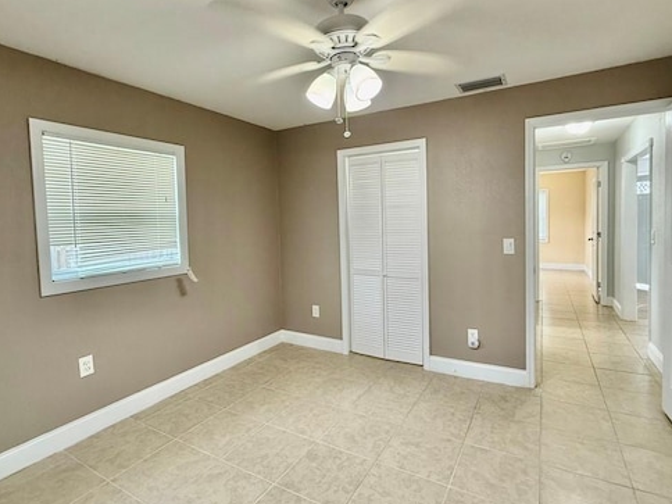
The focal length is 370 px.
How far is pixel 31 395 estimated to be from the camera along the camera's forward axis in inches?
85.1

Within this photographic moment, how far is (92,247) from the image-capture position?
2395 millimetres

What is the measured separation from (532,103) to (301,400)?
9.19ft

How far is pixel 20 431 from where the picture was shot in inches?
83.7

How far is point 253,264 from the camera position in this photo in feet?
12.2

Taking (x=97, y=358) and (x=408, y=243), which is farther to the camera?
(x=408, y=243)

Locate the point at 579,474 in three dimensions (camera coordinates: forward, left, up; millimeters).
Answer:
(1906, -1248, -1130)

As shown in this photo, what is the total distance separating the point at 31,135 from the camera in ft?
6.81

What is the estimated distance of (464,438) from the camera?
7.41 ft

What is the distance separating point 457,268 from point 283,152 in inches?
84.6

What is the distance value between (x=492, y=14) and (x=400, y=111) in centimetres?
149

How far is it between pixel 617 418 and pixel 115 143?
3775 millimetres

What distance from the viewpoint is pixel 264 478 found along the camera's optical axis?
6.48ft

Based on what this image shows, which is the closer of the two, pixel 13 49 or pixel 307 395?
pixel 13 49

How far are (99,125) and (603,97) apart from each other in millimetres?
3393

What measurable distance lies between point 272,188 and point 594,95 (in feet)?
9.47

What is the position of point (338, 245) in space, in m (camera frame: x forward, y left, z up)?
(3.67, -0.03, 0.08)

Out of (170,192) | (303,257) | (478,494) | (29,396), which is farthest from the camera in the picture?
(303,257)

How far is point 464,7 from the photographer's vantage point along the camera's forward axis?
1.64 m

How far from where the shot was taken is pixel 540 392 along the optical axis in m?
2.77

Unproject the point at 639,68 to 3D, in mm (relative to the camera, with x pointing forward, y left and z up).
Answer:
(2300, -1987, 1203)

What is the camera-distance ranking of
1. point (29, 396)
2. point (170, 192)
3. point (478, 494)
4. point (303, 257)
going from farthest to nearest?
point (303, 257) → point (170, 192) → point (29, 396) → point (478, 494)

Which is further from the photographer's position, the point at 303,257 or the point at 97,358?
the point at 303,257
